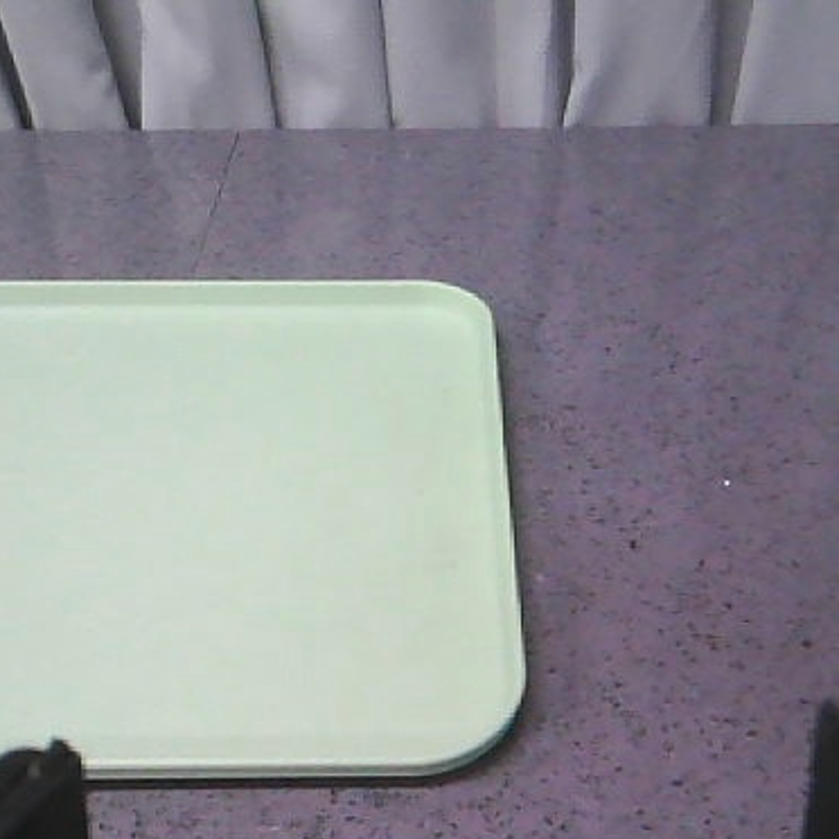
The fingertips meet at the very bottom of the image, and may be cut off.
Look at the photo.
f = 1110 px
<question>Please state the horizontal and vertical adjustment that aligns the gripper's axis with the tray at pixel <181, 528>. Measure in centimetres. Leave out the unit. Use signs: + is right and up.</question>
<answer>(-8.9, -7.3)</answer>
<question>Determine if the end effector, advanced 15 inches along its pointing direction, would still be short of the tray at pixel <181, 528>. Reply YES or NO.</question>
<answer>NO</answer>
